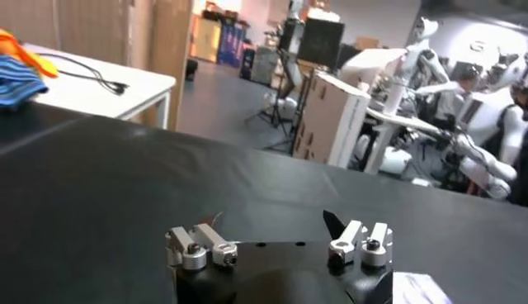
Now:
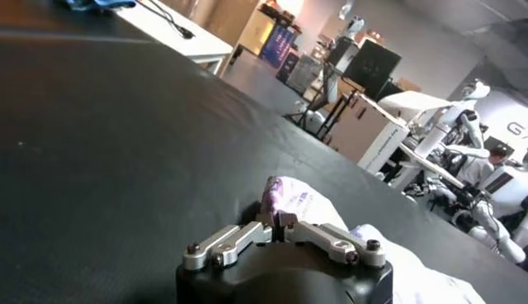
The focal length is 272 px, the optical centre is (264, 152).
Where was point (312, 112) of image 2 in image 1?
[282, 101]
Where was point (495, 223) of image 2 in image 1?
[478, 151]
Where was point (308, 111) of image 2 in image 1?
[278, 101]
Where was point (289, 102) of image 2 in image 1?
[258, 98]
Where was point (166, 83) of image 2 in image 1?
[96, 166]
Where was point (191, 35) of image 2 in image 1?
[124, 86]
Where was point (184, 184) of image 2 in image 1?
[119, 286]
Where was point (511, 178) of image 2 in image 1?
[481, 103]
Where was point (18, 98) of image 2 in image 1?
out of view
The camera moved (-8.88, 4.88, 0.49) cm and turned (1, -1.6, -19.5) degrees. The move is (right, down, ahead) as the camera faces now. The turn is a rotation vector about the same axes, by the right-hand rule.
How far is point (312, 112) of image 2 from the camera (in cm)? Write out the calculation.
In image 1: (282, 101)
Lens distortion: small
With the camera's turn undone = (282, 101) rotated by (-1, 1.6, 19.5) degrees = (305, 116)
Shift in x = 305 - 312 = -7 px, too small to triangulate
Estimated depth ≈ 389.3 cm
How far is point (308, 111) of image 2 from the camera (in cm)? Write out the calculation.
In image 1: (278, 101)
Lens distortion: small
With the camera's turn undone = (278, 101) rotated by (-1, 1.6, 19.5) degrees = (301, 115)
Shift in x = 301 - 308 = -7 px, too small to triangulate
Estimated depth ≈ 382.9 cm
